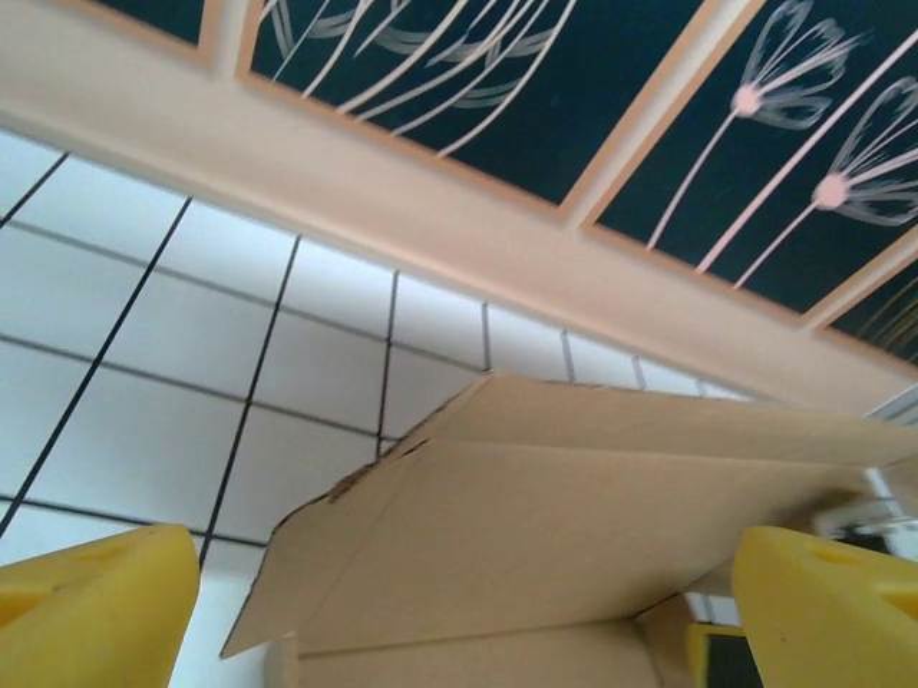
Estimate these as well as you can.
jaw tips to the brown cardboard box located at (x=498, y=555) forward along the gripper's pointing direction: 5 inches
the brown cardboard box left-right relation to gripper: right
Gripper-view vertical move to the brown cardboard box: down
